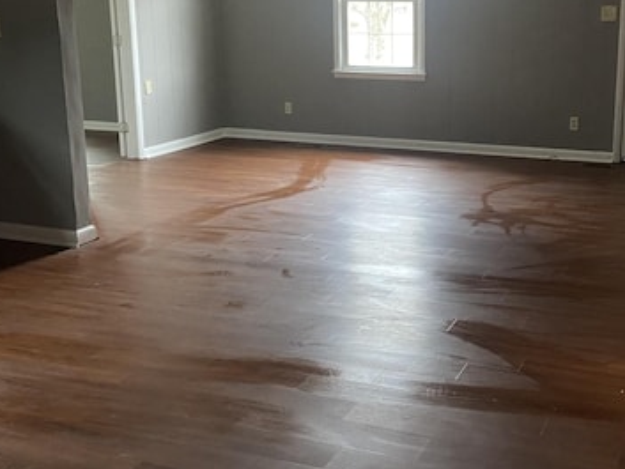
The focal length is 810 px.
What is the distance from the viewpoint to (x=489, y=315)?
11.9 feet

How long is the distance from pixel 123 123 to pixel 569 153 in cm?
390

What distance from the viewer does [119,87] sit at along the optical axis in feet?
23.6

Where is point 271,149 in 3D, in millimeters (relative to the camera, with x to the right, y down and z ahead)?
(-373, -794, 7649)

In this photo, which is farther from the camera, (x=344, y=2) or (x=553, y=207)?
(x=344, y=2)

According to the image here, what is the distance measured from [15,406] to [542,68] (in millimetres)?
5175

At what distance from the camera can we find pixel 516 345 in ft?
10.9

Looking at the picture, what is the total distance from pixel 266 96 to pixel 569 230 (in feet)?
13.3

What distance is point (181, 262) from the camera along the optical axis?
14.9 feet

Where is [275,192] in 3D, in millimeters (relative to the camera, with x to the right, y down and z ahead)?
(-265, -314, 6019)

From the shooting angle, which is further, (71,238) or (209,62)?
(209,62)

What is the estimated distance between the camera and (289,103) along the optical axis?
26.2ft

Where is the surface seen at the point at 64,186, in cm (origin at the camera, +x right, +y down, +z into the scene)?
(-140, -28, 484)

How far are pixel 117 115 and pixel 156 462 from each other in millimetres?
5678

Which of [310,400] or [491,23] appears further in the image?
[491,23]

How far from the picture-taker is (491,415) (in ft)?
9.17

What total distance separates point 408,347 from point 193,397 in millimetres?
875

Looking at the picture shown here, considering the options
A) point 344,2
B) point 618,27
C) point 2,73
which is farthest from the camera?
point 344,2

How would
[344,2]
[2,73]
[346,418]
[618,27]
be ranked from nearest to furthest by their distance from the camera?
[346,418] → [2,73] → [618,27] → [344,2]

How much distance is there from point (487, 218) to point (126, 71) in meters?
3.59

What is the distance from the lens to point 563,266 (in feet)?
13.9

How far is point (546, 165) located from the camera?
21.9 feet

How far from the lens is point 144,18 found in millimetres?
7165
